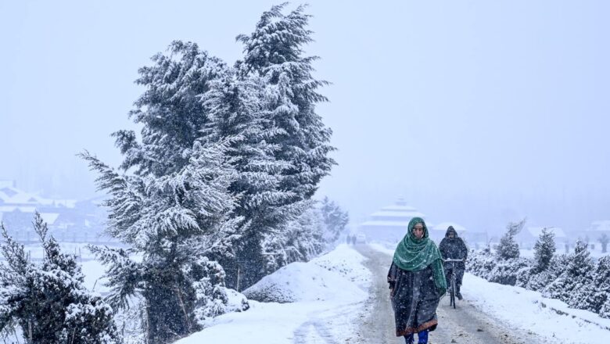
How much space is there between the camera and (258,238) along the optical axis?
21.6 m

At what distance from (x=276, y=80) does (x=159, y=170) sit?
5.43 metres

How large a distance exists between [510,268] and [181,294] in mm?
18301

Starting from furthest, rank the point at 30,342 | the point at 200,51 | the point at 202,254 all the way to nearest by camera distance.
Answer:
the point at 200,51 > the point at 202,254 > the point at 30,342

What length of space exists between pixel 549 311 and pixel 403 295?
7.10 m

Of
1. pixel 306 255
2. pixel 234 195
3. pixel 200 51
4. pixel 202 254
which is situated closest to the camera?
pixel 202 254

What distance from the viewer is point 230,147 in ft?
62.6

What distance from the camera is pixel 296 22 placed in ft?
82.0

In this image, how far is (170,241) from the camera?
1452 cm

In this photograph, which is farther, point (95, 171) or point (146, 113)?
point (146, 113)

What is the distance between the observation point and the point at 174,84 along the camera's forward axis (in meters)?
23.7

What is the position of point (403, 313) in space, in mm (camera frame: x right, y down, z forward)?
(1489, 2141, 10023)

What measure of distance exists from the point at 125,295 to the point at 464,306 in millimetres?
8803

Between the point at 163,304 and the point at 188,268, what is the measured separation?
49.2 inches

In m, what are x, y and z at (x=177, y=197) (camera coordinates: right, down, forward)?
(-2.75, 0.55, 14.31)

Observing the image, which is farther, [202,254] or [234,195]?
[234,195]

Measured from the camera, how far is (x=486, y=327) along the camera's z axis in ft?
44.7

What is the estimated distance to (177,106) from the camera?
24.1 m

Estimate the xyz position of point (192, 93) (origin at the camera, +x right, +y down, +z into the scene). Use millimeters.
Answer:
(-3962, -2775, 23328)

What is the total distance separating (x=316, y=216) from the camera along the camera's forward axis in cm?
6284

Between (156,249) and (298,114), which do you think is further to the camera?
(298,114)

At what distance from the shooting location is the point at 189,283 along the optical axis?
14898 millimetres

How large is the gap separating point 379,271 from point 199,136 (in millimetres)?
13107
